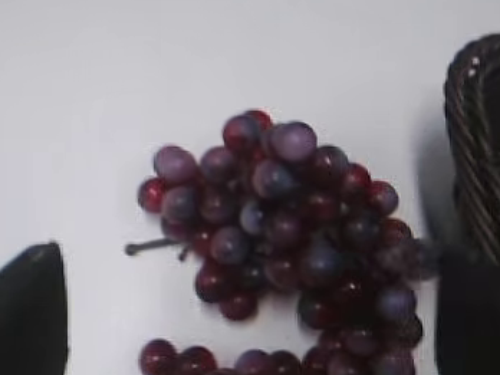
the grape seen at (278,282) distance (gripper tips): 0.223 m.
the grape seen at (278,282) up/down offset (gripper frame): 0.123 m down.
